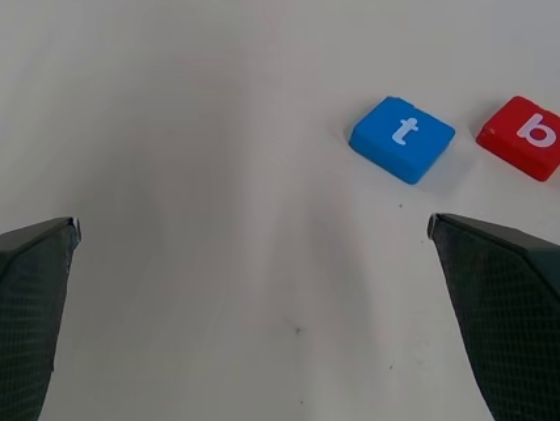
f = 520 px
Operator: Report the depth value at the point at (252, 217). Roughly is fine.
Robot: About 19cm.
Operator: Say how far the point at (506, 285) is from the point at (558, 138). Roughly is fine.
Robot: About 15cm.
Operator: the depth at the point at (324, 247)? Roughly is fine.
Robot: About 18cm.
Operator: Estimate the camera's range to the point at (440, 138). Roughly is fine.
Robot: About 20cm.
Operator: The point at (243, 60) is how far from the camera? Roughly is fine.
Robot: About 24cm.
Operator: camera to the point at (506, 285) distance pls
Roughly is fine.
Robot: About 8cm.
Operator: Measure the straight-line distance from the point at (440, 138) to the point at (243, 60). Roughly is fine.
Robot: About 10cm.
Operator: From where this photo was taken, how far away is the point at (558, 138)? Roughly is fine.
Robot: About 21cm.
